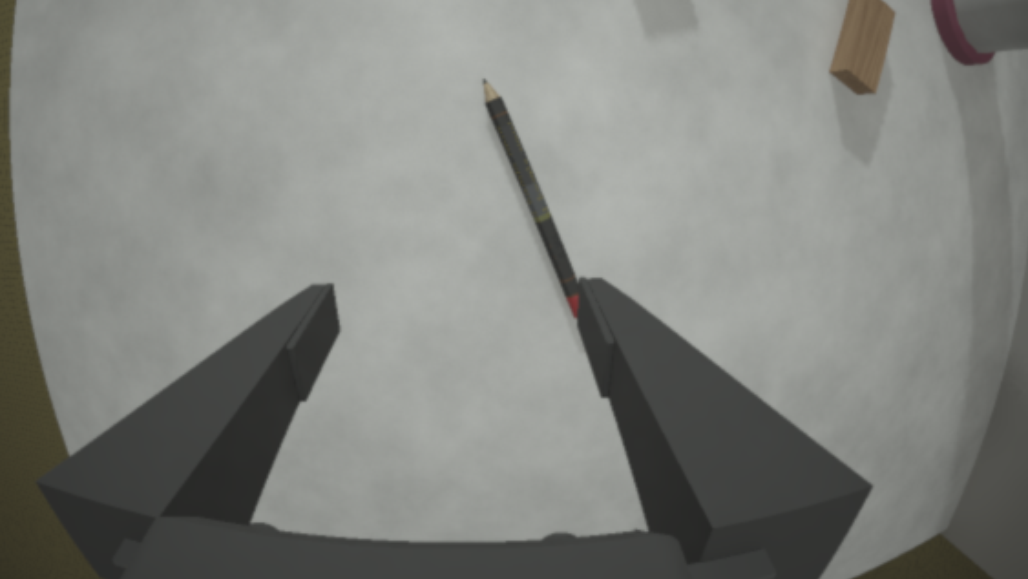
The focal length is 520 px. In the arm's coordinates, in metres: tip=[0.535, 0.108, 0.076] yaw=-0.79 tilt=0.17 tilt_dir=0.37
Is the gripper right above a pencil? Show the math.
Pencil: pixel (532, 194)
Going straight down, the gripper lands at: (452, 237)
Error right in the picture ~ 0.042 m
Error up in the picture ~ 0.023 m
Picture right, in the arm's axes = (cos(yaw), sin(yaw)) = (cos(-0.79), sin(-0.79)) = (0.704, -0.710)
Picture up, in the arm's axes = (-sin(yaw), cos(yaw)) = (0.710, 0.704)
Move = error right * picture right + error up * picture up = 0.042 * (0.704, -0.710) + 0.023 * (0.710, 0.704) = (0.046, -0.014) m
New position = tip + move = (0.535, 0.108) + (0.046, -0.014) = (0.581, 0.094) m
Distance to move = sqrt(0.046**2 + (-0.014)**2) = 0.048 m
Lined up (within 0.02 m)? 0.048 >= 0.02, so no
